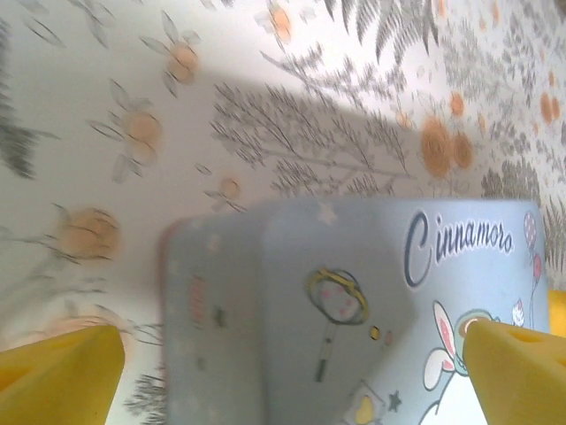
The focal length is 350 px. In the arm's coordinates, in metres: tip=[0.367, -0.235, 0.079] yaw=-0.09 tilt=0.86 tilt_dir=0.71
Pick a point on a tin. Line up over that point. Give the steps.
Tin: pixel (353, 311)
Spot straight below the gripper: (292, 339)
Offset right in the image: about 0.006 m
Offset up in the image: about 0.009 m
Image right, in the arm's axes = (cos(yaw), sin(yaw)) = (cos(-0.09), sin(-0.09)) = (0.996, -0.090)
Image up, in the arm's axes = (-sin(yaw), cos(yaw)) = (0.090, 0.996)
Move = offset right * image right + offset up * image up = 0.006 * (0.996, -0.090) + 0.009 * (0.090, 0.996) = (0.007, 0.008) m
Goal = tip + move = (0.367, -0.235) + (0.007, 0.008) = (0.374, -0.227) m
Length of the move = sqrt(0.007^2 + 0.008^2) = 0.011 m
Already lined up (within 0.02 m)? 0.011 < 0.02, so yes
